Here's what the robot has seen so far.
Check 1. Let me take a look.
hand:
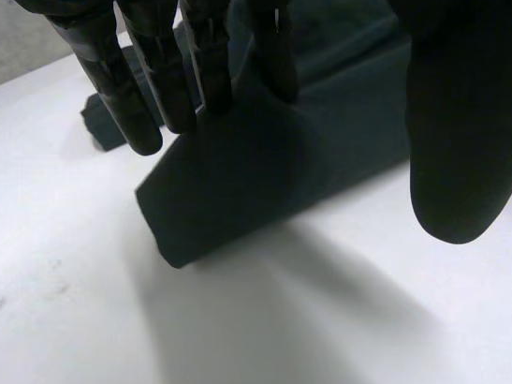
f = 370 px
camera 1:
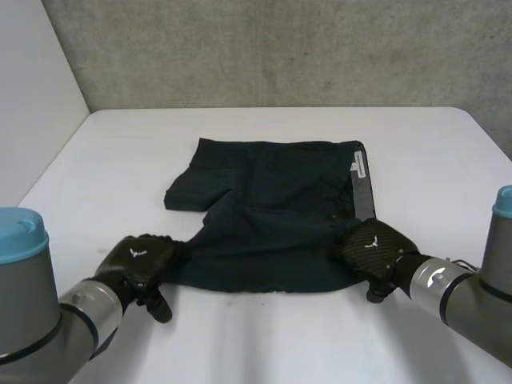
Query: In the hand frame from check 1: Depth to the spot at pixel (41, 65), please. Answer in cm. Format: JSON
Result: {"value_cm": 65.6}
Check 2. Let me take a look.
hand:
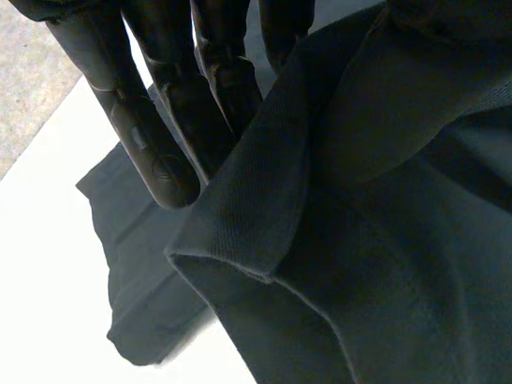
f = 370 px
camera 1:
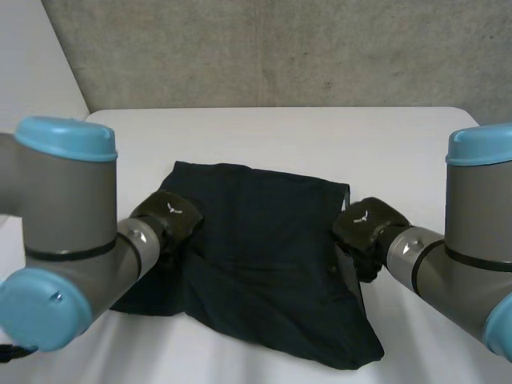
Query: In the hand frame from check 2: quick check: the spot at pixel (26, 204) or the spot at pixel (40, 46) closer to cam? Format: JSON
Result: {"value": "spot at pixel (26, 204)"}
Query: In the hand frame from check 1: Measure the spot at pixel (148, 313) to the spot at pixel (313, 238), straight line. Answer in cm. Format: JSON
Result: {"value_cm": 8.9}
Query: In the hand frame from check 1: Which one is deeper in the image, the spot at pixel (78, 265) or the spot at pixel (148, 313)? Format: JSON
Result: {"value": "spot at pixel (78, 265)"}
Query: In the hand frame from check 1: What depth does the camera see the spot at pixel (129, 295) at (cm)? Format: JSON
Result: {"value_cm": 18.7}
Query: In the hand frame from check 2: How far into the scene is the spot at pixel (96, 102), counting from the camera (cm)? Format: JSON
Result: {"value_cm": 55.9}
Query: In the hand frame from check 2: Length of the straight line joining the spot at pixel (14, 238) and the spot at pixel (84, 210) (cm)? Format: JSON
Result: {"value_cm": 13.8}
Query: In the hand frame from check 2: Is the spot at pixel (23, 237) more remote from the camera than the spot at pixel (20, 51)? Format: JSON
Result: {"value": false}
